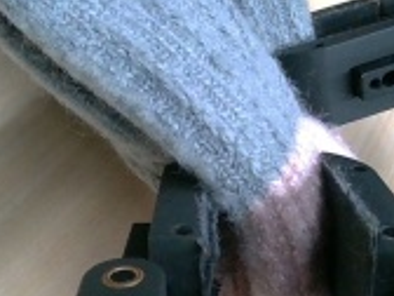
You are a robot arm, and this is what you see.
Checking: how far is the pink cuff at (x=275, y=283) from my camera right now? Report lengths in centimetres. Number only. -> 8.9
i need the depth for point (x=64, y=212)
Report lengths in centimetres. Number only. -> 15.5
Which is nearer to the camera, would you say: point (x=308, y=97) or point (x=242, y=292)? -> point (x=242, y=292)
